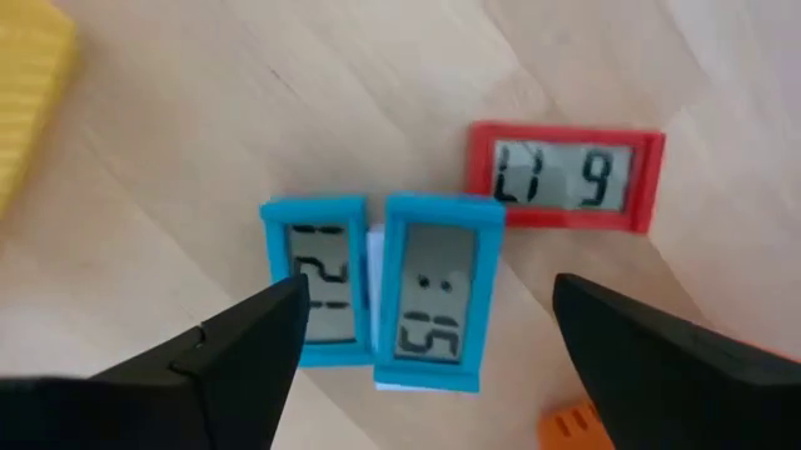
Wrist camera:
From the end effector's own viewpoint, up or down to point at the yellow tray @ (29, 91)?
Answer: up
How far ahead of your fingertips is the yellow tray @ (29, 91), counting only the way the gripper faces? (in centimetres) No need to be exact. Just the number.
Answer: 3
gripper has to go left to reach the yellow tray @ (29, 91)?
Answer: Yes.
